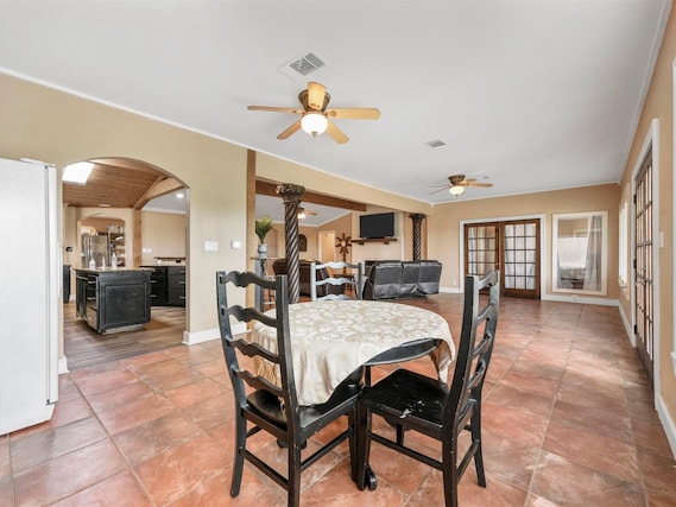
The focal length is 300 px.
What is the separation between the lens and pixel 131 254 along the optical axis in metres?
7.24

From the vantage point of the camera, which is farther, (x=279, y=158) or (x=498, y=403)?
(x=279, y=158)

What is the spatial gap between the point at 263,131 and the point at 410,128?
173 centimetres

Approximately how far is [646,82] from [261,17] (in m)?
3.07

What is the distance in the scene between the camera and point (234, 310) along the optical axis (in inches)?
47.6

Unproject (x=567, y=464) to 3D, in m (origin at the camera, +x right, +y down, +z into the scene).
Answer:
(1.16, 1.07, 1.53)

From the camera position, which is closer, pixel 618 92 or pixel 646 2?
pixel 646 2

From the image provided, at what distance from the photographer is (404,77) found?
243 centimetres

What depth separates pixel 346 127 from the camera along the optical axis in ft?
11.4

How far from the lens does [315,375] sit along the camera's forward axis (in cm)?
120

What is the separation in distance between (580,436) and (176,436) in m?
2.37

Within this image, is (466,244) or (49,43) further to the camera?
(466,244)

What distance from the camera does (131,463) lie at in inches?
60.1

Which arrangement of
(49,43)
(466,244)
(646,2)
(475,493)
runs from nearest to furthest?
1. (475,493)
2. (646,2)
3. (49,43)
4. (466,244)

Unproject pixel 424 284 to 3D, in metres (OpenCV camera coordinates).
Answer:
(1.92, 0.68, 6.67)

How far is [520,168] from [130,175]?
23.1 ft

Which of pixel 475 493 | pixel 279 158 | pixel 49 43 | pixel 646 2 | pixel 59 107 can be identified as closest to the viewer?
pixel 475 493

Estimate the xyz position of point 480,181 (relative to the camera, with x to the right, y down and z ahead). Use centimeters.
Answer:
(285, -146, 605)

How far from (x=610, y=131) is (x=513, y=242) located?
4143mm

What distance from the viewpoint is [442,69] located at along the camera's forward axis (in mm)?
2323

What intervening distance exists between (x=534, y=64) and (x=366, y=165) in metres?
2.89

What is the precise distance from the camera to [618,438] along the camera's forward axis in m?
1.74

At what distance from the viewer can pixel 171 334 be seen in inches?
155
